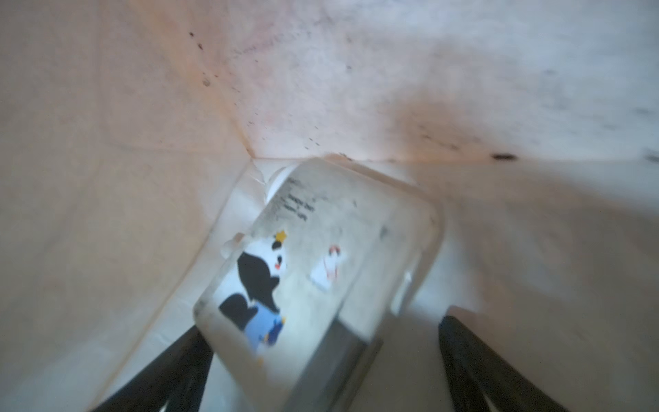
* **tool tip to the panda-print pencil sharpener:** 1.5 inches.
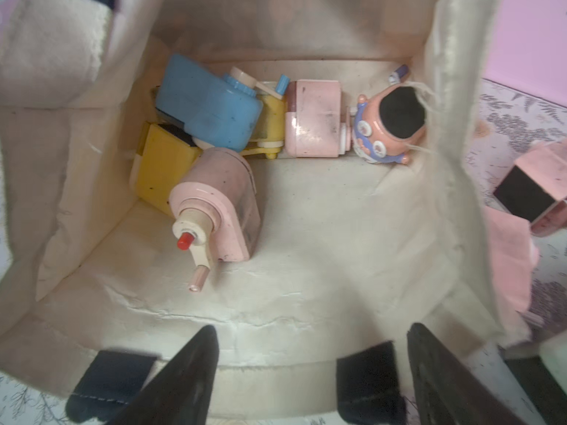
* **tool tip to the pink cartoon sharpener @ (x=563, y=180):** 10.2 inches.
